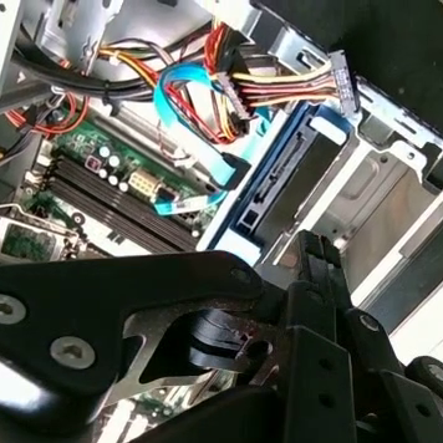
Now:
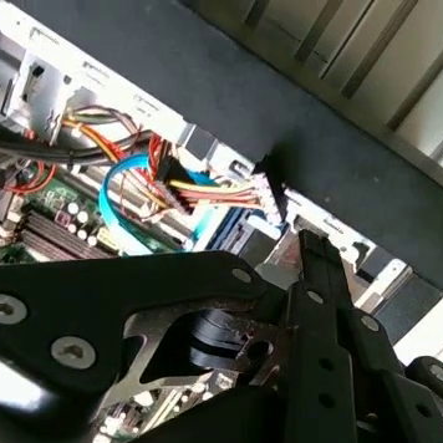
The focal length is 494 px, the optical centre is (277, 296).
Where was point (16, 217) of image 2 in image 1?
[46, 160]
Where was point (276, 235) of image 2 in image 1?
[341, 140]
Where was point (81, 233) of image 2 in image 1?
[112, 178]
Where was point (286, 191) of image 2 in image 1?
[357, 83]
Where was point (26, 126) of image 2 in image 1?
[61, 55]
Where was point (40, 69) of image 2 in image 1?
out of view
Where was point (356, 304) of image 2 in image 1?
[422, 216]
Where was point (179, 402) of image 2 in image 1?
hidden
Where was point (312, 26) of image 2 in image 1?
out of view
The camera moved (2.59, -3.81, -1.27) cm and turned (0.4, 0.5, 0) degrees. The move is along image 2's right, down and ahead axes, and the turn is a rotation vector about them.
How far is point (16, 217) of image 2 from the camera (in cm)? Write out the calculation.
In image 1: (46, 160)
Lens distortion: small
Corrected for the turn = (46, 160) rotated by (-0.4, -0.5, 0) degrees = (41, 163)
Disparity in y = 163 - 217 = -54 px
Pixels from centre = 163 - 296 = -133 px
Depth = (focal length * move down - pixels from centre * move ahead) / disparity = (494 * (-3.81) - (-133) * (-1.27)) / (-54) = (-1882.14 - 168.91) / (-54) = -2051.05 / (-54) = 38.0 cm
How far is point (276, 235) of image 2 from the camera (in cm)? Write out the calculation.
In image 1: (341, 140)
Lens distortion: small
Corrected for the turn = (341, 140) rotated by (-0.4, -0.5, 0) degrees = (336, 144)
Disparity in y = 144 - 235 = -91 px
Pixels from centre = 144 - 296 = -152 px
Depth = (focal length * move down - pixels from centre * move ahead) / disparity = (494 * (-3.81) - (-152) * (-1.27)) / (-91) = (-1882.14 - 193.04) / (-91) = -2075.18 / (-91) = 22.8 cm
